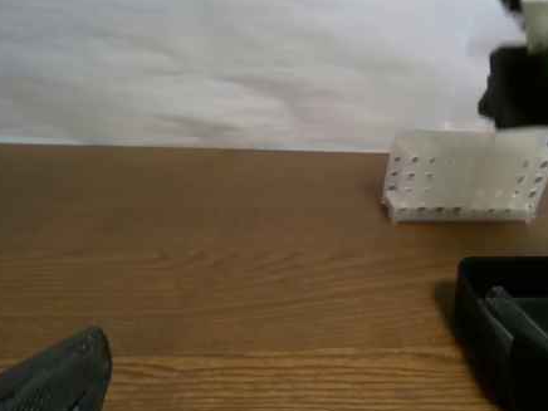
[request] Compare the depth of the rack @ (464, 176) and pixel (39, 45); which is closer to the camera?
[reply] rack @ (464, 176)
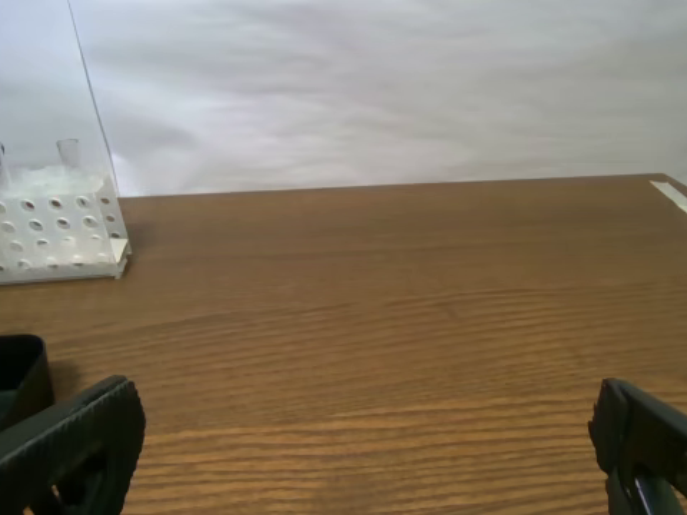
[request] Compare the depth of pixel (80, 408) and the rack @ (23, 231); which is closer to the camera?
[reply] pixel (80, 408)
